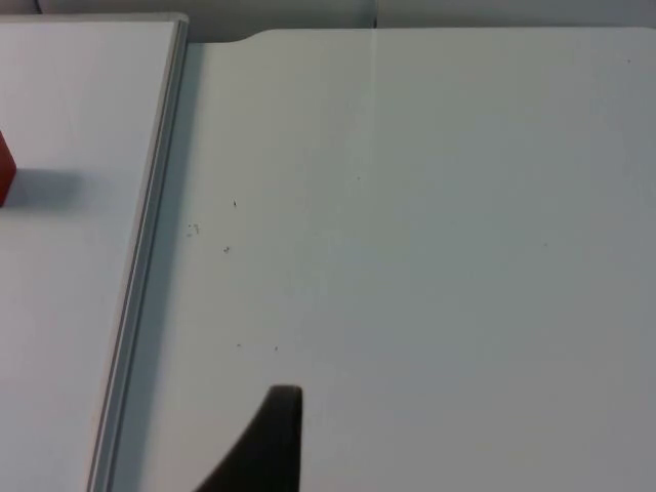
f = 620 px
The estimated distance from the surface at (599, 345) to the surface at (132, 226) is 36.3 centimetres.
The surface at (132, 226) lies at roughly 50.5 centimetres from the camera.
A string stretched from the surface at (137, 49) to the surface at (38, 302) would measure 33.3 centimetres.
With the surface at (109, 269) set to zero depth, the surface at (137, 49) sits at 19.2 centimetres.
